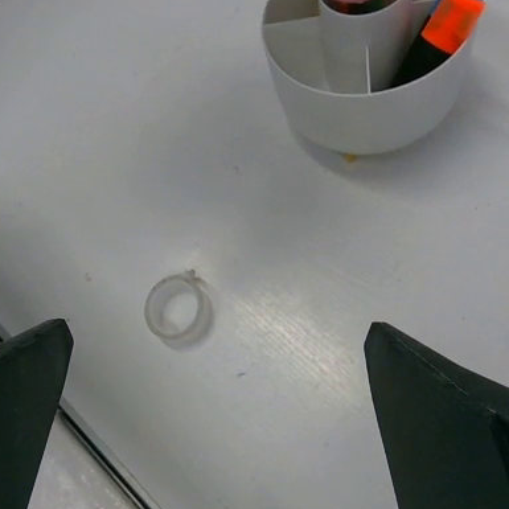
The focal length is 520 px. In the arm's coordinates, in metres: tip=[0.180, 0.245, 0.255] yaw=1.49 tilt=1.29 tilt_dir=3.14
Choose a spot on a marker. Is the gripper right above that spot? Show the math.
Marker: at (451, 25)
Spot straight below the gripper: (324, 425)
Error right in the picture: about 0.110 m
Error up in the picture: about 0.227 m
Picture right, in the arm's axes = (cos(yaw), sin(yaw)) = (cos(1.49), sin(1.49)) = (0.081, 0.997)
Picture up, in the arm's axes = (-sin(yaw), cos(yaw)) = (-0.997, 0.081)
Move = error right * picture right + error up * picture up = 0.110 * (0.081, 0.997) + 0.227 * (-0.997, 0.081) = (-0.217, 0.128) m
New position = tip + move = (0.180, 0.245) + (-0.217, 0.128) = (-0.037, 0.373) m
Distance to move = sqrt((-0.217)^2 + 0.128^2) = 0.252 m
Lined up (within 0.02 m)? 0.252 >= 0.02, so no
